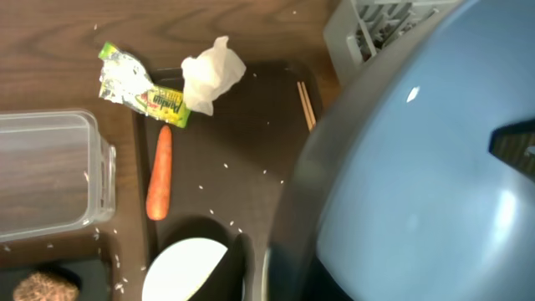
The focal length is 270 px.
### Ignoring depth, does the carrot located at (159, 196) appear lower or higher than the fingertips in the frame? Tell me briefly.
The carrot located at (159, 196) is higher in the frame.

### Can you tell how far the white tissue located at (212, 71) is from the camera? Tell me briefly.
Around 42.9 centimetres.

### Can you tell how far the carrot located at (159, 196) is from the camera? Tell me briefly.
Around 36.2 centimetres.

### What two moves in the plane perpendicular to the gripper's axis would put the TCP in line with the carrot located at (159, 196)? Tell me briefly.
The gripper should go 14.7 centimetres left and 14.1 centimetres down.

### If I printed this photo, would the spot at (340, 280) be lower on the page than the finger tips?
Yes.

